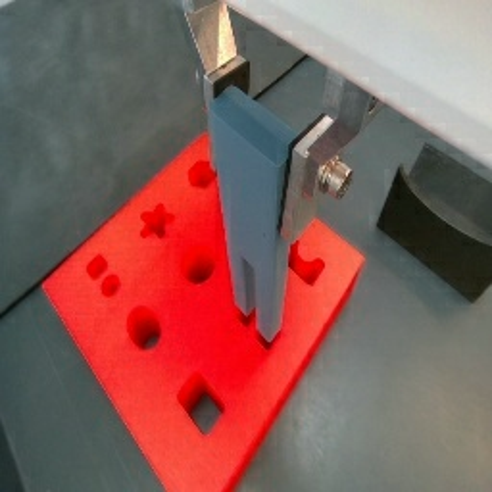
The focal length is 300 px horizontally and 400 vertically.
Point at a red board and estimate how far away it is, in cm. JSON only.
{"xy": [147, 302], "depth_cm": 28.2}
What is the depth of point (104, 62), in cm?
37.7
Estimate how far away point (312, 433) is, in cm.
27.1
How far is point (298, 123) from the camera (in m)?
0.47
